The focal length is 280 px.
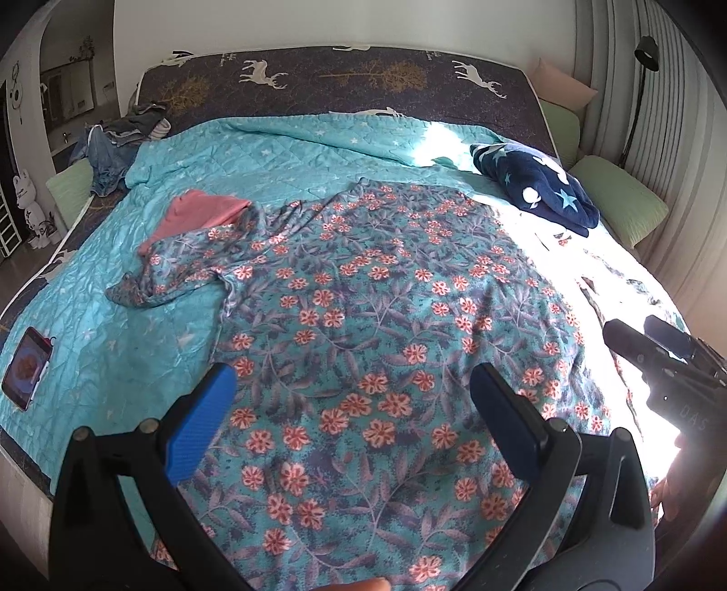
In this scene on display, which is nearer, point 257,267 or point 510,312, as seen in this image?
point 510,312

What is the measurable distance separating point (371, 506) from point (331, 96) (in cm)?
115.0

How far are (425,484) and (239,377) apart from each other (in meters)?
0.149

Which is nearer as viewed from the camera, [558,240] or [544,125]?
[558,240]

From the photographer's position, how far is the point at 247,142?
0.779 metres

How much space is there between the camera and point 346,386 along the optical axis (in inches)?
7.34

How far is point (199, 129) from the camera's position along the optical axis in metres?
0.831

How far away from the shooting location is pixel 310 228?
0.337 metres

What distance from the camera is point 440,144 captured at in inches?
30.82

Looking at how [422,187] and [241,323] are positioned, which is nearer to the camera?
[241,323]

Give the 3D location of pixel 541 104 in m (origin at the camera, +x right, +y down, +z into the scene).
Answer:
(0.897, -0.871, 0.879)

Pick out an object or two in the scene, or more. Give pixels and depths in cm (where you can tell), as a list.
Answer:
- phone (27, 368)
- bed (114, 346): 27.6 cm
- floral garment (364, 318): 23.3 cm
- pink cloth (200, 212): 44.1 cm

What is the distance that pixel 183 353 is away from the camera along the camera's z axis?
217 millimetres

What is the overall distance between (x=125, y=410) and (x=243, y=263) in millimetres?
199

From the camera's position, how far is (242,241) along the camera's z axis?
0.317 metres

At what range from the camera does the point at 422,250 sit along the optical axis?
31.0cm

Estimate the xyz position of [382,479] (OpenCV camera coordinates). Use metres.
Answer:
(0.018, 0.114, 0.138)

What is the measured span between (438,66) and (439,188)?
0.946m
